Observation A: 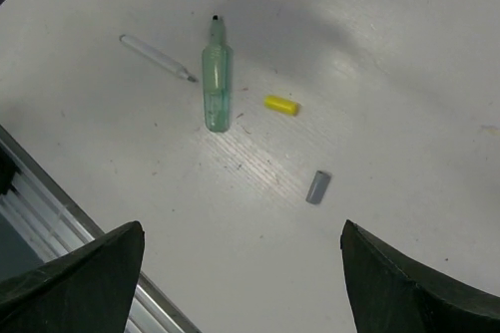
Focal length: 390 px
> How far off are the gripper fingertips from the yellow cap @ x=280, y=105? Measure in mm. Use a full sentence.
The yellow cap @ x=280, y=105 sits 244 mm from the gripper's fingertips.
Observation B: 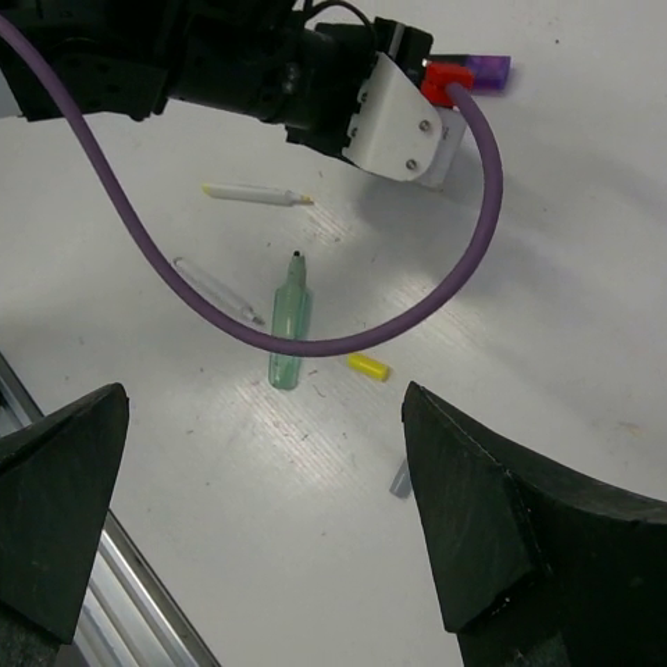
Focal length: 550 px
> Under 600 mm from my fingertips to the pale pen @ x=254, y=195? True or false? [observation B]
true
